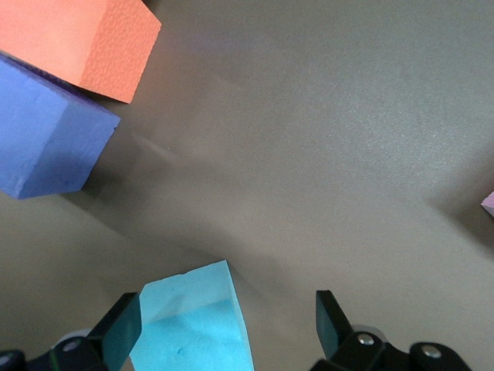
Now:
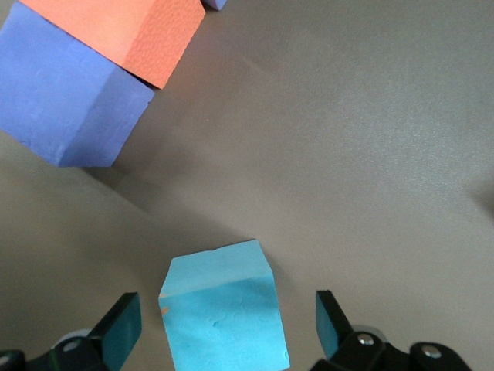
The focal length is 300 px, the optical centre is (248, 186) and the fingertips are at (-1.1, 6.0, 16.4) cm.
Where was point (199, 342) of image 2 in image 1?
[166, 369]
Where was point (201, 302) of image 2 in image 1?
[166, 330]
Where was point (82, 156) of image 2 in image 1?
[44, 186]
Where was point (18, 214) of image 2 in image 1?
out of view
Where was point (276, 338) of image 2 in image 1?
[240, 359]
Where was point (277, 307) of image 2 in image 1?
[238, 330]
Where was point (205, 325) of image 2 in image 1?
[170, 352]
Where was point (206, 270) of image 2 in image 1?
[173, 296]
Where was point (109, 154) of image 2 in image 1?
[76, 180]
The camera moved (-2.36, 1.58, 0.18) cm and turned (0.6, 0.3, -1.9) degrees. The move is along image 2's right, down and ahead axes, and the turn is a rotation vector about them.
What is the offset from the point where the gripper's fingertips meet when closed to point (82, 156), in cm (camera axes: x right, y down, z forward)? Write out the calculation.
Match in image 1: (44, 186)
Lens distortion: small
Without the rotation = (44, 186) rotated by (-0.6, -0.3, 1.9) degrees = (42, 182)
Shift in x = 42 − 82 = -40 px
Pixels from centre = 42 − 248 = -206 px
Depth = (focal length × move right − pixels from centre × move ahead) ÷ shift = (300 × (-2.36) − (-206) × 0.18) ÷ (-40) = (-708 − (-37.08)) ÷ (-40) = -670.92 ÷ (-40) = 16.8 cm
Right of the camera = (x − centre x) × depth ÷ focal length = (82 − 248) × 16.8 ÷ 300 = -9.3 cm
Down from the camera = (y − centre y) × depth ÷ focal length = (156 − 186) × 16.8 ÷ 300 = -1.7 cm
From the fingertips = (right, down, depth) − fingertips = (-9.3, -1.7, 16.8) − (-1.1, 6.0, 16.4) = (-8.2, -7.7, 0.4) cm
Would the fingertips close on that exact spot? no
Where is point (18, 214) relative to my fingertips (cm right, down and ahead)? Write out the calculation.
Match in image 1: out of view, so can't triangulate
Estimated depth ≈ 22.0 cm
Right of the camera ≈ -17.2 cm
Down from the camera ≈ 2.1 cm
From the fingertips = (right, down, depth) − fingertips = (-17.2, 2.1, 22.0) − (-1.1, 6.0, 16.4) = (-16.1, -3.9, 5.6) cm
Would the fingertips close on that exact spot? no
